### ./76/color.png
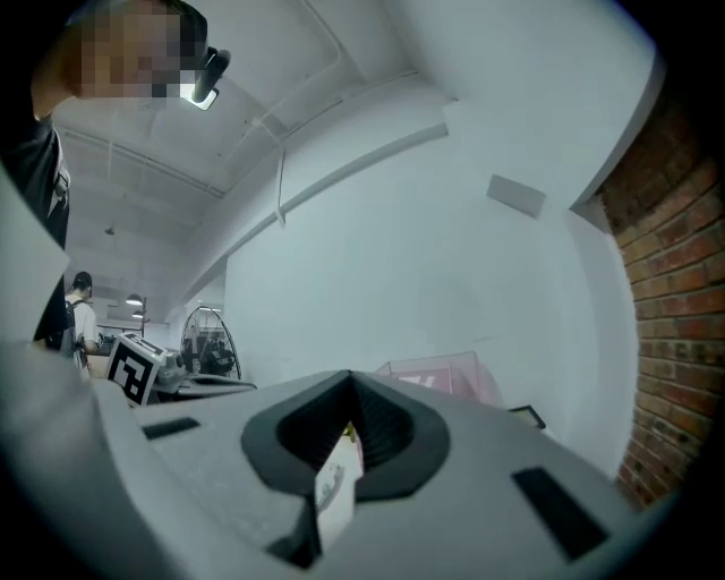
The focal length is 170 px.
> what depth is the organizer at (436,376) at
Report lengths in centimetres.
50.2 centimetres
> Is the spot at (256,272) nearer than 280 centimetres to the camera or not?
Yes
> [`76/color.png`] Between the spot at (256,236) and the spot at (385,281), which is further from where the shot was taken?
The spot at (256,236)
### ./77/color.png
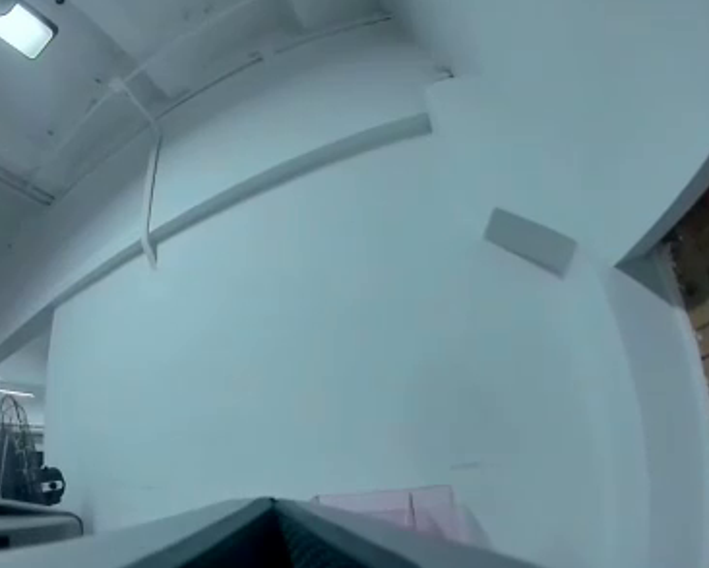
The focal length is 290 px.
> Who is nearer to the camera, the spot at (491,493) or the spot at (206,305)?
The spot at (491,493)
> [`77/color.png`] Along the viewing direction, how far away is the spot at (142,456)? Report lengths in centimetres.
73.8 centimetres
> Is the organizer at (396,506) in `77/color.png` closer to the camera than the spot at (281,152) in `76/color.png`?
Yes
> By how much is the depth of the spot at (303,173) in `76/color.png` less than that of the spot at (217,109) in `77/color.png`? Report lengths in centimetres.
28.0 centimetres
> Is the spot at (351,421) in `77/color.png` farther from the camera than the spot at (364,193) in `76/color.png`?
No
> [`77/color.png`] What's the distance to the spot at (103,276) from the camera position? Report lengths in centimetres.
118.3 centimetres
